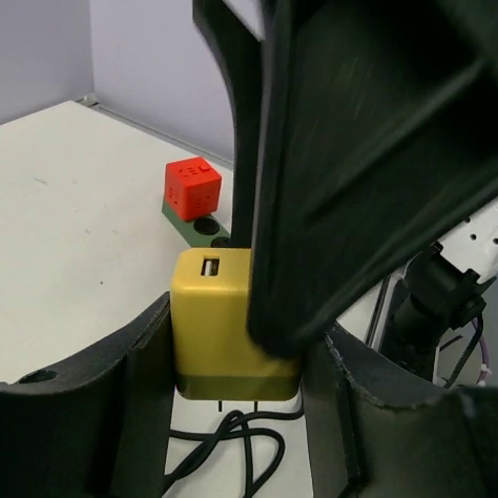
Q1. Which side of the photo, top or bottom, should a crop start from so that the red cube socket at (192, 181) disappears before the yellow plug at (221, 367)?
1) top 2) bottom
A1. 1) top

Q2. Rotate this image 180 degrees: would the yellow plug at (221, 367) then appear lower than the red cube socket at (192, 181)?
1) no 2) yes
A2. 1) no

